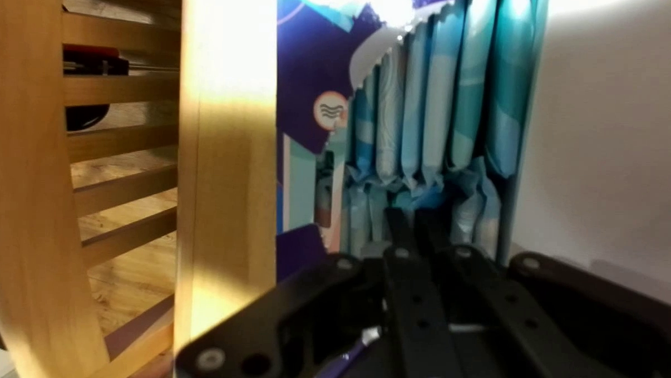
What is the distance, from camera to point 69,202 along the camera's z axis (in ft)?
1.039

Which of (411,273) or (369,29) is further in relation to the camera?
(369,29)

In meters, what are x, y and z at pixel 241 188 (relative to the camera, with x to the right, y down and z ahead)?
(-0.077, -0.001, 0.334)

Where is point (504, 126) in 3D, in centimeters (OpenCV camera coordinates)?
(6.1, -2.3, 14.8)

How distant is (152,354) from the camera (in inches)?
15.61

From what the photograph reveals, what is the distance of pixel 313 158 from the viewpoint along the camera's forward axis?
165 millimetres

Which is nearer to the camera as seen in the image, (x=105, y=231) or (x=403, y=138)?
(x=403, y=138)

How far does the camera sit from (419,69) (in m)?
0.149

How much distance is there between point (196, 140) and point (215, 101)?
0.124 ft

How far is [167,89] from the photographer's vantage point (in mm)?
388

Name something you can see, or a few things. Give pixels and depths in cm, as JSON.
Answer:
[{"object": "packet", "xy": [427, 197], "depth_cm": 16.6}]

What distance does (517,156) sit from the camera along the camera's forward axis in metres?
0.153

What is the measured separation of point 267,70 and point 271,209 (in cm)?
10.8

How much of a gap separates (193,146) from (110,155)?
7.5 centimetres

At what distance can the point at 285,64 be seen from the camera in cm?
15.2

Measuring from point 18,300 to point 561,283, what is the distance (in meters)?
0.346

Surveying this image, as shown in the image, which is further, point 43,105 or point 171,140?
point 171,140

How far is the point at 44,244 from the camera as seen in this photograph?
0.303 m
